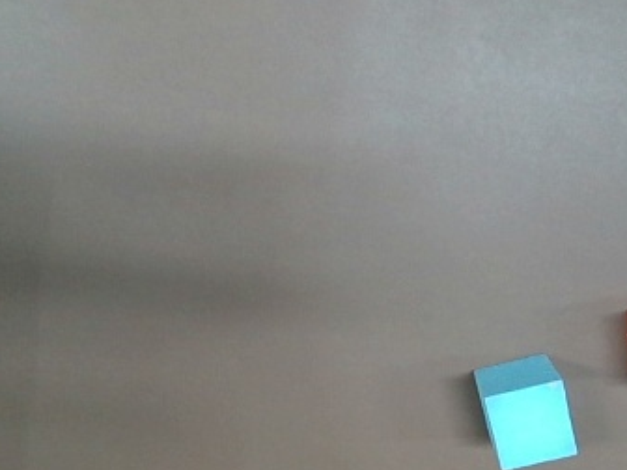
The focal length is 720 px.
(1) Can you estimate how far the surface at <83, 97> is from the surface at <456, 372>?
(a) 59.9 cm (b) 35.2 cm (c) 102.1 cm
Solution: b
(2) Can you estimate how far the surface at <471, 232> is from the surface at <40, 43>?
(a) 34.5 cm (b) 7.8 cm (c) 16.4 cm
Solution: a
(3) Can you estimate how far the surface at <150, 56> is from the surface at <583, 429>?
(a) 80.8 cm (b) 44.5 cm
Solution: b
